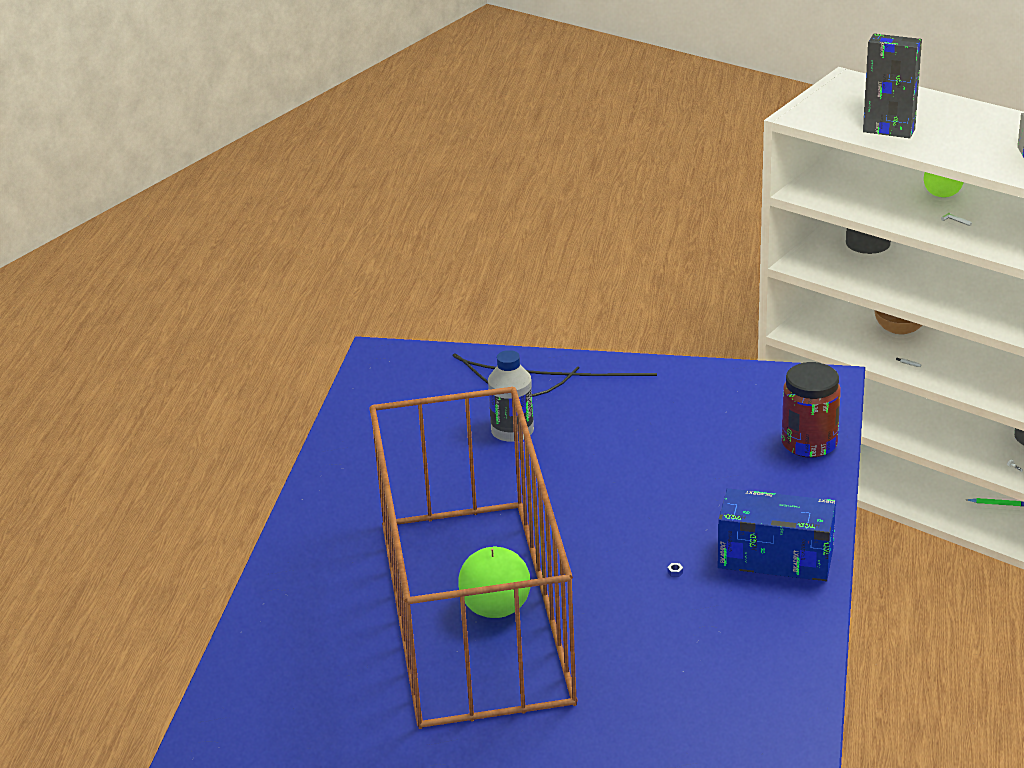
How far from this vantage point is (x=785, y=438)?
244.8 centimetres

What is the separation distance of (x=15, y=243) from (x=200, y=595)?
1.558 metres

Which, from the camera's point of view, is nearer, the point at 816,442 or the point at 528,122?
the point at 816,442

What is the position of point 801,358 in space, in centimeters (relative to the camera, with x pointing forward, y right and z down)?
(399.5, 61.0, -5.4)

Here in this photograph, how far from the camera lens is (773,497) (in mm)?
2256

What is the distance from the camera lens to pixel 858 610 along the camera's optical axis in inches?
142.53

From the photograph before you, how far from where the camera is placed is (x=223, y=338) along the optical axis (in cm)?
456.2

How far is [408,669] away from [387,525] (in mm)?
195

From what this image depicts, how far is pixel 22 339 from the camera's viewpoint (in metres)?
4.604

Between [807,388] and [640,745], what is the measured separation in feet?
1.885

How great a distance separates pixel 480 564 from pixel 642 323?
7.875 feet

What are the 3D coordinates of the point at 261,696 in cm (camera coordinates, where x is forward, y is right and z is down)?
(211.9, -28.0, 34.9)

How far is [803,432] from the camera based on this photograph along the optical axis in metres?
2.419

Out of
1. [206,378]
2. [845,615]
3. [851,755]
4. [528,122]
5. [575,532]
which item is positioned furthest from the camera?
[528,122]

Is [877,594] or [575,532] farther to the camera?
[877,594]

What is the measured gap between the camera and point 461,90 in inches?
223.58

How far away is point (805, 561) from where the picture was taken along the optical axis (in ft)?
7.309
